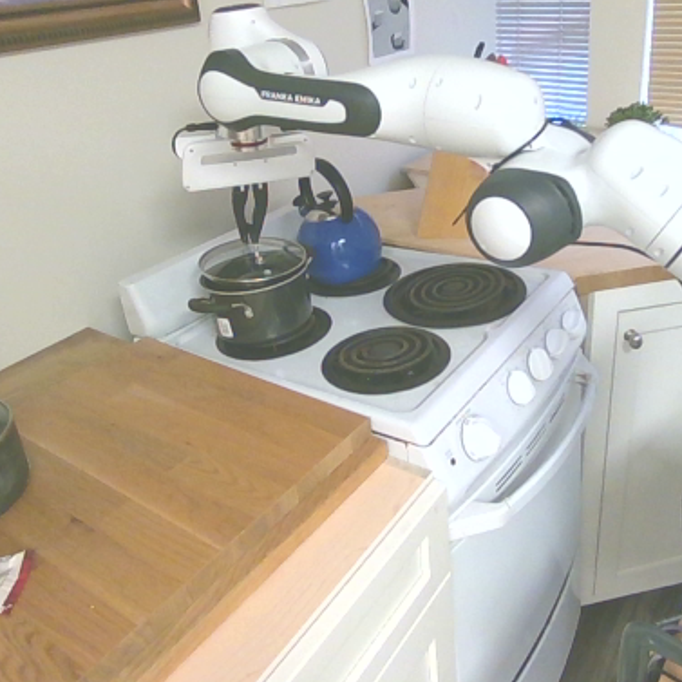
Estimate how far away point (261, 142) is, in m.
1.040
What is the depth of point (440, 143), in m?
0.790
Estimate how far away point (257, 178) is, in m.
1.072
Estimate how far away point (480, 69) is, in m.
0.752
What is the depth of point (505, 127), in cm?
73.6
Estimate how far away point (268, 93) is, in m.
0.829
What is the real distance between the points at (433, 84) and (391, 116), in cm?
5.9
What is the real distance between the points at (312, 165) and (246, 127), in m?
0.224
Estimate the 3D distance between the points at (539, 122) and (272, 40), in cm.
37.9
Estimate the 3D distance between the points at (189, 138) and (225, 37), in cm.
15.8
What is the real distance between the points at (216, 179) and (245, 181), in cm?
4.3
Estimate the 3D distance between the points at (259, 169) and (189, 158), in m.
0.103
